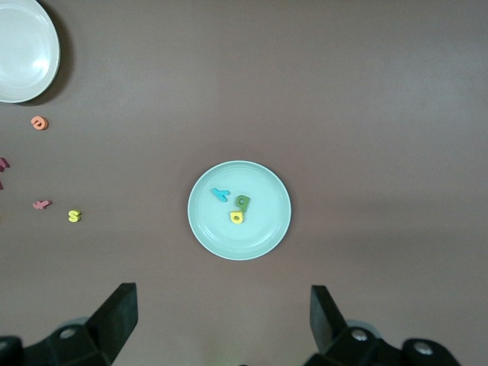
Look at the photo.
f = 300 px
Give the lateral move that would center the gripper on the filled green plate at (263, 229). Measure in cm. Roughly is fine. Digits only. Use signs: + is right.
5
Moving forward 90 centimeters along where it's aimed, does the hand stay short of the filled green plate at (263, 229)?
No
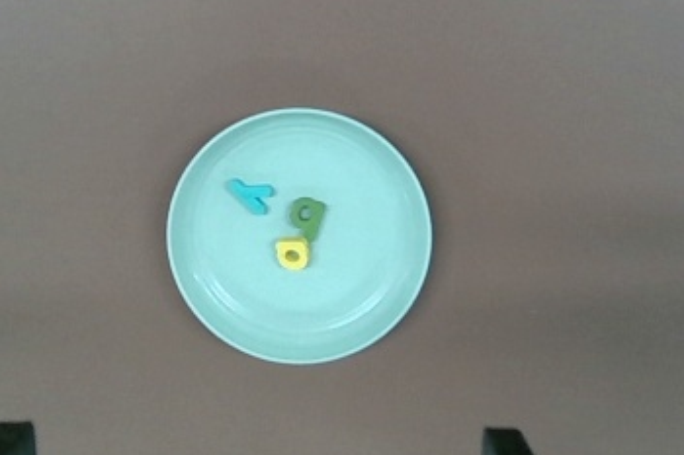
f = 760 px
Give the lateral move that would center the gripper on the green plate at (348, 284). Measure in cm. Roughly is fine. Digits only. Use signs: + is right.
4
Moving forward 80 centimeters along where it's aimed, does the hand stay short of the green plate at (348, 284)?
No
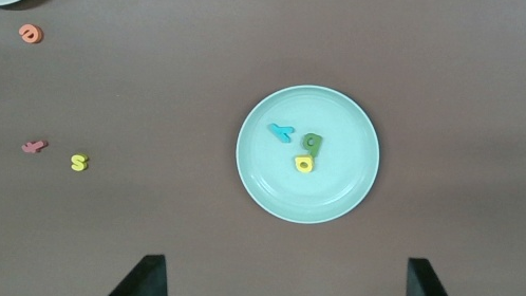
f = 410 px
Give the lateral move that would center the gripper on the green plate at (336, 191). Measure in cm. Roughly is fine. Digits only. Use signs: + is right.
4
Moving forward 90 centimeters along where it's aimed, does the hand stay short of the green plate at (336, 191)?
No
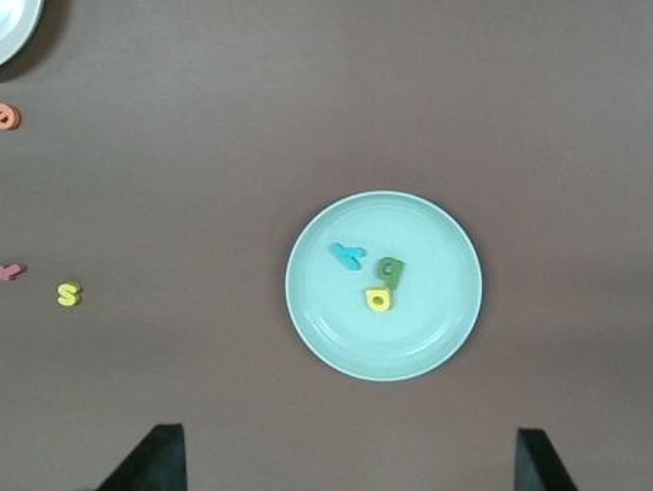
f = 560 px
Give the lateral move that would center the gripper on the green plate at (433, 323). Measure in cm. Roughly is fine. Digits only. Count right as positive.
6
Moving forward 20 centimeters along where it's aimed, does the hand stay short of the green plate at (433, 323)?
Yes
